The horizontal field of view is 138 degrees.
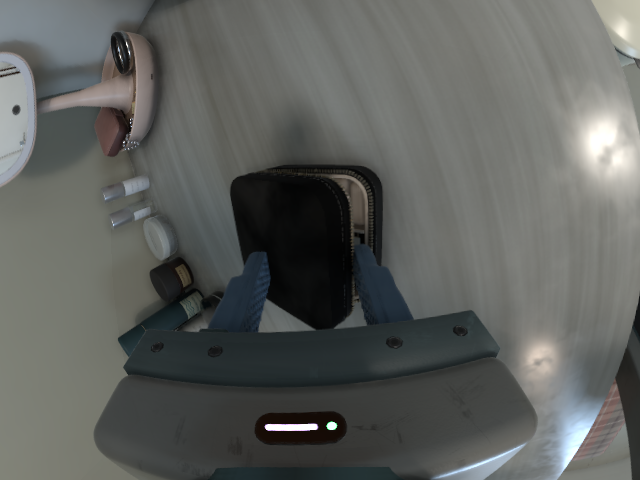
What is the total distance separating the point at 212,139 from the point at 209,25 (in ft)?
0.418

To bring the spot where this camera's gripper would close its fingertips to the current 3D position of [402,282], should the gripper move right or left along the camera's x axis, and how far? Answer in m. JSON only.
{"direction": "right", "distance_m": 0.071}

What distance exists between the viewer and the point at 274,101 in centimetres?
19.6

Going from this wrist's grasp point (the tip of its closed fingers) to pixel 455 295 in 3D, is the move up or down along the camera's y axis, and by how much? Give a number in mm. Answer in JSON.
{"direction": "down", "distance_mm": 28}

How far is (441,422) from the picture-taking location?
0.042m

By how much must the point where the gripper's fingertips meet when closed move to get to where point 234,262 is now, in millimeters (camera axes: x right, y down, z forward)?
(-96, 13, 143)

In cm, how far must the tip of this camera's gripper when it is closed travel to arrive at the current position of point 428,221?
8.6

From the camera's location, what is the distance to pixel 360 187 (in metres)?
0.160

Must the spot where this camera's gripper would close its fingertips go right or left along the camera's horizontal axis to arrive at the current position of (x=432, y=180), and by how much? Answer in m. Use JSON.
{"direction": "right", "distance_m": 0.080}

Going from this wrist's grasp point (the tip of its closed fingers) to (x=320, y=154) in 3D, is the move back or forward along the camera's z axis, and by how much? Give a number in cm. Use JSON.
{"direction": "forward", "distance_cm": 3.2}

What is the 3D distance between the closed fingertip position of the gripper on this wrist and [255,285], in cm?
4.5

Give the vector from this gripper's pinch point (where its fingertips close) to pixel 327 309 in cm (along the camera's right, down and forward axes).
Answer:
(1.0, 2.7, -1.0)

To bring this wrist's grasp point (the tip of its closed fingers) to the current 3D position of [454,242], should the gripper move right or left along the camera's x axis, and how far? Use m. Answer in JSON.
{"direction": "right", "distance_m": 0.099}

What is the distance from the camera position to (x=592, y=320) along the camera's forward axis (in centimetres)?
12.1

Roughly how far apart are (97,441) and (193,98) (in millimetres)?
303

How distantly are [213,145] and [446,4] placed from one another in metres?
0.244

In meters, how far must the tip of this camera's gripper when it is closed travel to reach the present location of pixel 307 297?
0.022

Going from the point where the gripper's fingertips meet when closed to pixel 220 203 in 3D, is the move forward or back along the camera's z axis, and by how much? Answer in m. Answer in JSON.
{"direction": "forward", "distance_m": 0.115}

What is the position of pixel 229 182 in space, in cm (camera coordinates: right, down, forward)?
(-9.3, -5.9, 25.8)

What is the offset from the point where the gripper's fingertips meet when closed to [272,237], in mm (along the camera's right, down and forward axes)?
(-24, -15, 5)
